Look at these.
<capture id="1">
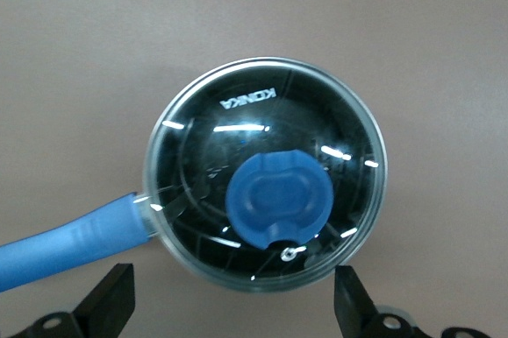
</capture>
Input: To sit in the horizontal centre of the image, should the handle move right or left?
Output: right
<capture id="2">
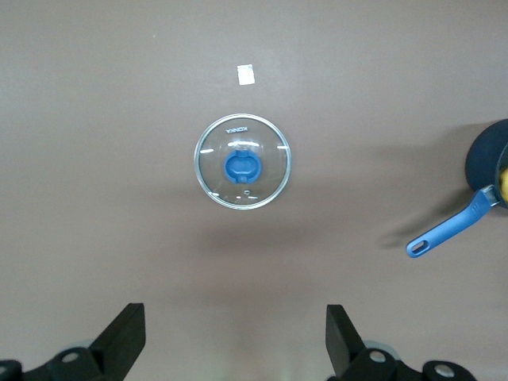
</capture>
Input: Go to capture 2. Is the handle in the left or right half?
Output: right
